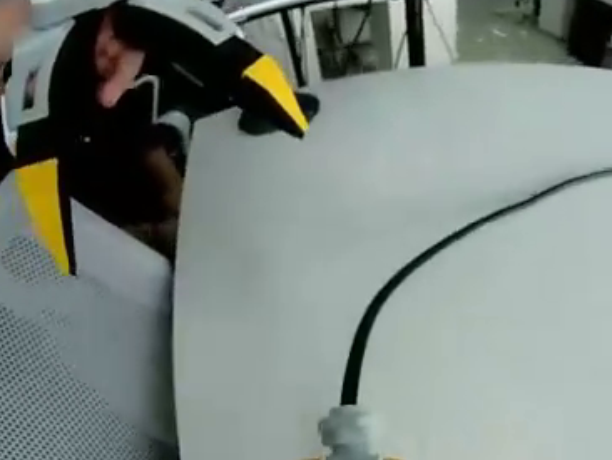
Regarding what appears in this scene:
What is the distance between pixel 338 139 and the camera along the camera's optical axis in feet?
1.243

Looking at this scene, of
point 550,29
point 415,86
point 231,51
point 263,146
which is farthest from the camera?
point 550,29

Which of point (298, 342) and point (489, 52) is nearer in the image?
point (298, 342)

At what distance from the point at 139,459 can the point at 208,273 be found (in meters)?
0.156

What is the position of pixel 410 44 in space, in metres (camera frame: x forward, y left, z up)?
(0.606, -0.191, 0.372)

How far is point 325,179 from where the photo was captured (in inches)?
13.14

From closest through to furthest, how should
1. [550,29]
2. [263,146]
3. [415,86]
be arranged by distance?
[263,146]
[415,86]
[550,29]

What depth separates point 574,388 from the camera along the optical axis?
0.519 feet

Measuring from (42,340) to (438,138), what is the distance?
1.317 feet

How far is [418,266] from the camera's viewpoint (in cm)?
24.6

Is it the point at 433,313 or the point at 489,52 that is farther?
the point at 489,52

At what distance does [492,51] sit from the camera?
7.992ft

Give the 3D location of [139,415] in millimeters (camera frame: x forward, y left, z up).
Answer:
(212, 126, -128)

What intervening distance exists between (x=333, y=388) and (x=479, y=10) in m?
4.520

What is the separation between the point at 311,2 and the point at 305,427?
487 mm

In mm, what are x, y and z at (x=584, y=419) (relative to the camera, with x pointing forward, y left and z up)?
(143, -171, -109)

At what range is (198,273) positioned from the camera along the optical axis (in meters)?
0.286

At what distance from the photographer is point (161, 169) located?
0.721 m

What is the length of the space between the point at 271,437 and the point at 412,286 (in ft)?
0.452

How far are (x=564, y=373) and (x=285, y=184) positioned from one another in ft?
0.933

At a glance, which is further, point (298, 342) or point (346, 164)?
point (346, 164)

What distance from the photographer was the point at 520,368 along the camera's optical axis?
7.02 inches

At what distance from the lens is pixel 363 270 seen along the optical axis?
10.01 inches
